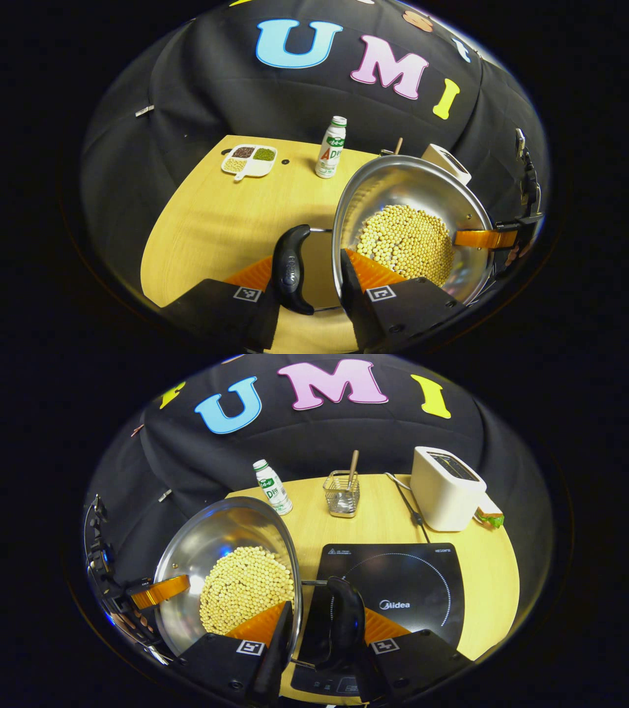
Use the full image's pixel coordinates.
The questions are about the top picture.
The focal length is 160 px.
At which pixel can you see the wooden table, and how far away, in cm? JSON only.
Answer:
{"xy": [206, 221], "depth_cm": 28.4}

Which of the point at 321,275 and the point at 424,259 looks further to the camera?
the point at 321,275

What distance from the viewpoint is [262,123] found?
23.70 inches

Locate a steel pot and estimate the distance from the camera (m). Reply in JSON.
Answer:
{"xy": [403, 182], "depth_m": 0.229}

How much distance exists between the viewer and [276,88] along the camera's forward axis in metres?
0.516

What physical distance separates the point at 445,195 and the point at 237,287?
0.339 m

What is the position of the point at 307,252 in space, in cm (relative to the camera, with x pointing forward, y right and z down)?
(28.0, -1.4, 16.1)

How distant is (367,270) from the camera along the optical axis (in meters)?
0.095

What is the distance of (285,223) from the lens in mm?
334

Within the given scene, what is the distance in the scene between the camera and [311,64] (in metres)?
0.452

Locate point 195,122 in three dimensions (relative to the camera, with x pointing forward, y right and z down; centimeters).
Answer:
(50.3, -52.8, -28.6)

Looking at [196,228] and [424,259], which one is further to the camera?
[196,228]

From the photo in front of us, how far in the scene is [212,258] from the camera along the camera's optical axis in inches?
8.82

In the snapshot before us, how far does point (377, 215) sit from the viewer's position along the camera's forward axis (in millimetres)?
224

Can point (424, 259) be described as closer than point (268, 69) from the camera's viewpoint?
Yes

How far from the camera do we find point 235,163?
43.0cm

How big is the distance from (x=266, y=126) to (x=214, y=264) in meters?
0.593

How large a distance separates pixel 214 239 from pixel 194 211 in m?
0.103

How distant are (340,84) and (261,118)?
361 millimetres
